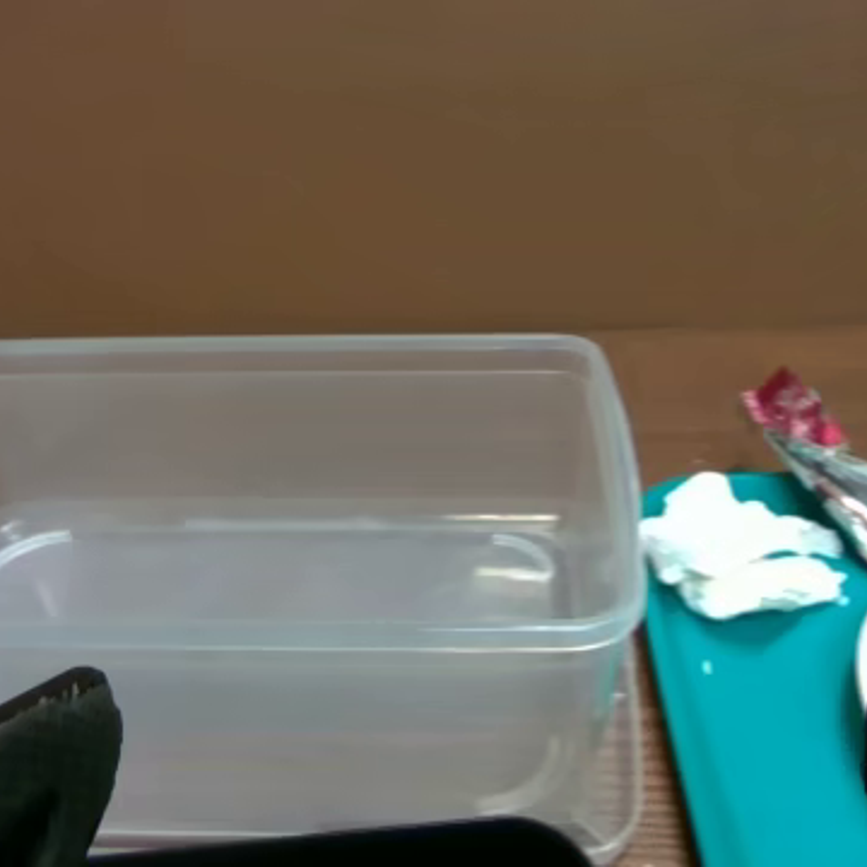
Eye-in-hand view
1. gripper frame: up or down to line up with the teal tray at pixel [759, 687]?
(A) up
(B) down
(B) down
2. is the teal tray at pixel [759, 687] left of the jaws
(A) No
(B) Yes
(A) No
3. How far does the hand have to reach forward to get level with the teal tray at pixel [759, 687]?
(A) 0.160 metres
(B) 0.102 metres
(A) 0.160 metres
